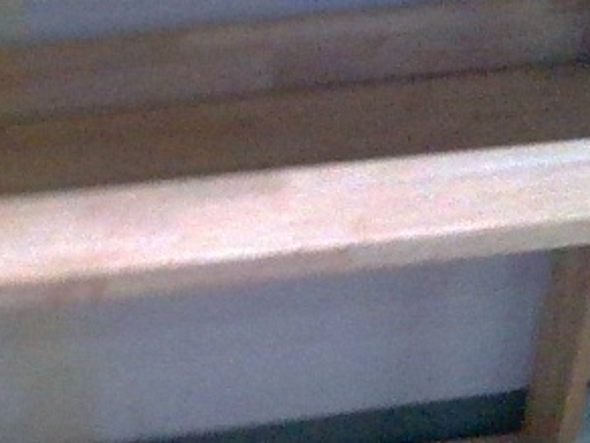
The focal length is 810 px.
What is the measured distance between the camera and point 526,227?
447 mm

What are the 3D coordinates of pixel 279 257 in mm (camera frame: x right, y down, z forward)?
(-8, 19, 415)

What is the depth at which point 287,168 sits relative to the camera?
1.719ft

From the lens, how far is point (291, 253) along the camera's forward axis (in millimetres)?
416

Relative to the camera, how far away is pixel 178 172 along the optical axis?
1.707 ft

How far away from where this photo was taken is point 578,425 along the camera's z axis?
2.849 ft

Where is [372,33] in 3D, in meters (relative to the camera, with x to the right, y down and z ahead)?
(0.060, -0.150, 0.685)

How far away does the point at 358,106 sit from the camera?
637 mm

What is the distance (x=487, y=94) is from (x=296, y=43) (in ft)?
0.504

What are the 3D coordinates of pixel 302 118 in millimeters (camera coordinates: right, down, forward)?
(3, -75, 616)

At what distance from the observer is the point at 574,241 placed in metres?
0.458

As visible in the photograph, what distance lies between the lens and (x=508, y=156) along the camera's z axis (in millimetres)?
539

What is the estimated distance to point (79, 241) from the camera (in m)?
0.429
